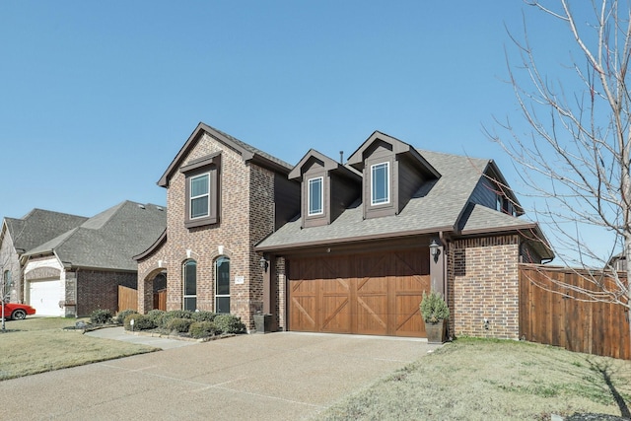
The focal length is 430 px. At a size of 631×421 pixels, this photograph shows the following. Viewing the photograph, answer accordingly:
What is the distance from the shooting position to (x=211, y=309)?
52.1ft

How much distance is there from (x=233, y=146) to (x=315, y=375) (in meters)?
9.94

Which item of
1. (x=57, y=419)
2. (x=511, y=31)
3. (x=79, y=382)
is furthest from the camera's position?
(x=79, y=382)

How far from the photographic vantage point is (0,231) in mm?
32469

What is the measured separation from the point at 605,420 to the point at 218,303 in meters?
13.4

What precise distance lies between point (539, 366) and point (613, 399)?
195cm

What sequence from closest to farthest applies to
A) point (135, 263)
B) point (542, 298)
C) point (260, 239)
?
1. point (542, 298)
2. point (260, 239)
3. point (135, 263)

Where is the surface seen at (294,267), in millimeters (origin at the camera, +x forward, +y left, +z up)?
(15188, 744, -2007)

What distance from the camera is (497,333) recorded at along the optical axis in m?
11.1

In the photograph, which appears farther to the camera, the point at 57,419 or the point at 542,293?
the point at 542,293

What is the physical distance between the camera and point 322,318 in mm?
14242

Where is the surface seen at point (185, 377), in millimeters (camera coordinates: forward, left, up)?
(8305, 2488, -3198)

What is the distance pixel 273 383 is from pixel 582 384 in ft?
16.6

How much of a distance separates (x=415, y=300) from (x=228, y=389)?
264 inches

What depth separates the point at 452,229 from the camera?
11.1m

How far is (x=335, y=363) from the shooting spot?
9.06 metres

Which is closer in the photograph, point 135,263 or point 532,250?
point 532,250

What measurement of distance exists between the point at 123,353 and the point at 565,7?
1114 cm

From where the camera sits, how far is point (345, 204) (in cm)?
1636

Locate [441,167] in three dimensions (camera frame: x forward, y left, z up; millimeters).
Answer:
(16656, -4839, 1670)

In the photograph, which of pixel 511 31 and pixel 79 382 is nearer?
pixel 511 31

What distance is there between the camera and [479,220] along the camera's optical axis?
11844 mm

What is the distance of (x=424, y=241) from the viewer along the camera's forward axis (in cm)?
1207
